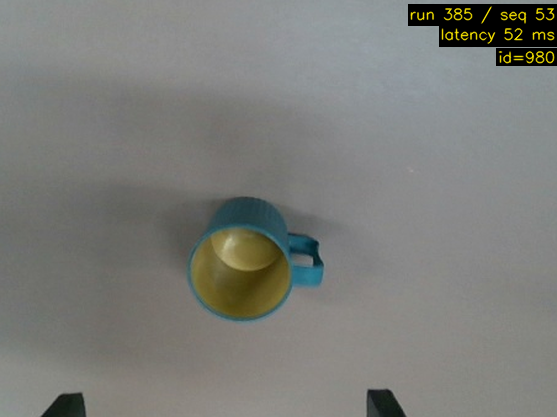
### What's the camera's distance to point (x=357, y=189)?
44.7 cm

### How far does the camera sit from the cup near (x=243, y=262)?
46.2 cm

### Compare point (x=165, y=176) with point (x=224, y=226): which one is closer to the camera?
point (x=224, y=226)

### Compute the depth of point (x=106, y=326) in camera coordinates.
49.1 cm

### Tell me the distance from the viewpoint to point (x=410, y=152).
43.7 cm

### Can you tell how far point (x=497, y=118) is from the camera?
42.7 cm

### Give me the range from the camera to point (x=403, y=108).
42.7 cm

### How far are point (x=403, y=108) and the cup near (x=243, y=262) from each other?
20.4 cm

